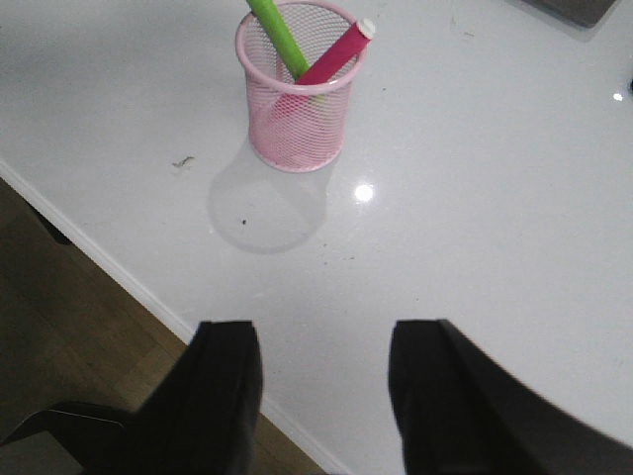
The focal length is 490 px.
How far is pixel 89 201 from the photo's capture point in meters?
0.374

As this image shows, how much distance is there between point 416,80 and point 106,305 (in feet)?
2.933

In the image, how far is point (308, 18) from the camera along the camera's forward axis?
357 mm

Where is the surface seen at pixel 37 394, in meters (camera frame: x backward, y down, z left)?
(-0.993, 0.340, 0.558)

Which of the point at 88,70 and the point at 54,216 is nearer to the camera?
the point at 54,216

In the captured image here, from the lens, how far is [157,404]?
8.7 centimetres

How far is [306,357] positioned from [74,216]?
0.663 feet

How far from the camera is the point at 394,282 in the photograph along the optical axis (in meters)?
0.359

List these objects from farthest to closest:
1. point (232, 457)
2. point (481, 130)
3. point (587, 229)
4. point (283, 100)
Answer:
point (481, 130), point (587, 229), point (283, 100), point (232, 457)

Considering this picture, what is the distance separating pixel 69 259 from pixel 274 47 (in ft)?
3.106

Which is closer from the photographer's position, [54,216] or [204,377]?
[204,377]

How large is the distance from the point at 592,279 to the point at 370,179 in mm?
184

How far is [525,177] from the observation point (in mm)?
411

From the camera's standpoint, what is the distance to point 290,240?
1.211 feet

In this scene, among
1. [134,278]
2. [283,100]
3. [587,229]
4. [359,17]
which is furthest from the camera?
[359,17]

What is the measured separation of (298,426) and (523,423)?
257 millimetres

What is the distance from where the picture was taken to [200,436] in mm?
79

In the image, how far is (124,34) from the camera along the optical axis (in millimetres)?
458

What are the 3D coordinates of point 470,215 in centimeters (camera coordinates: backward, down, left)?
(-39.0, -0.9, -12.5)

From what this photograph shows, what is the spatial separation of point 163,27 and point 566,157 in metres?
0.385

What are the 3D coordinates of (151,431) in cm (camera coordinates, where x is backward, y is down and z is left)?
(-8.0, 3.4, 2.6)

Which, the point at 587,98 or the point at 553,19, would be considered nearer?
the point at 587,98

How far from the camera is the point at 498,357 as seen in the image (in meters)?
0.338
